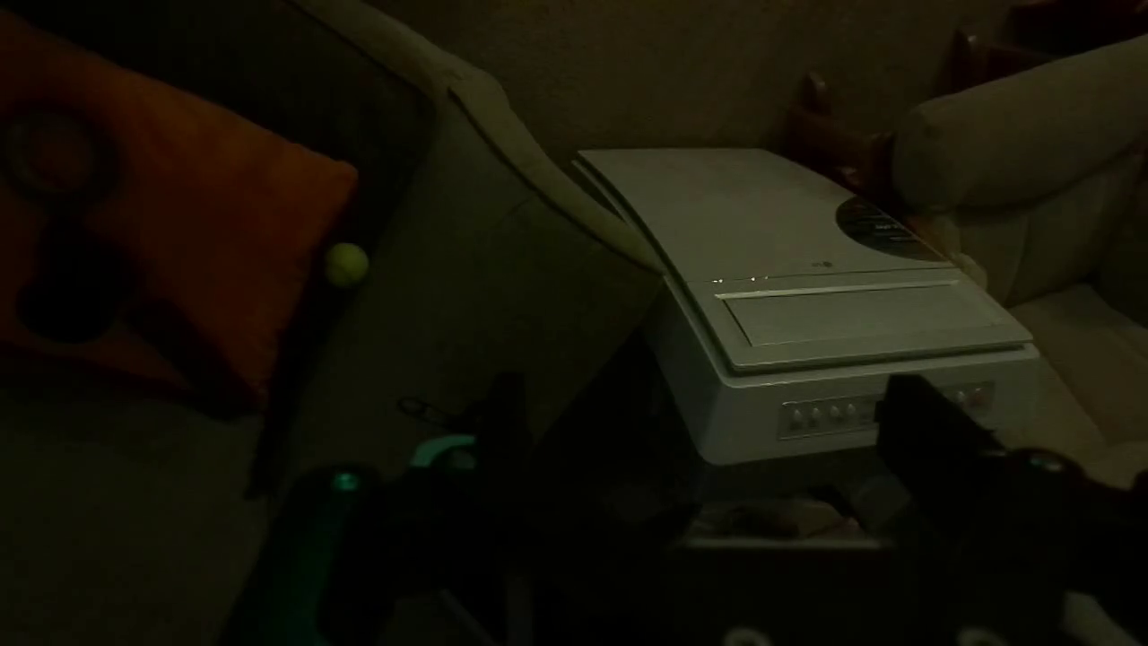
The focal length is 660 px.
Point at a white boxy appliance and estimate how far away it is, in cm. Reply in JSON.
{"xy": [807, 268], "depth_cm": 91.8}
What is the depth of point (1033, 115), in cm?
107.4
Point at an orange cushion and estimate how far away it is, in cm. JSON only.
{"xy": [198, 205], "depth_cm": 74.6}
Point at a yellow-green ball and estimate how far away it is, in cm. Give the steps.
Pixel: (346, 266)
Endpoints: (325, 265), (369, 265)
Apparent size = 369 - 325 = 44 px
Physical size ≈ 5.7 cm
Distance = focal length × physical size / apparent size = 660 × 5.7 / 44 = 85.5 cm
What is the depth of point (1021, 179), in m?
1.154
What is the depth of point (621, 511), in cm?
112.5
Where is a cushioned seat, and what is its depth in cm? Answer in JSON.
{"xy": [1031, 144], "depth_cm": 109.7}
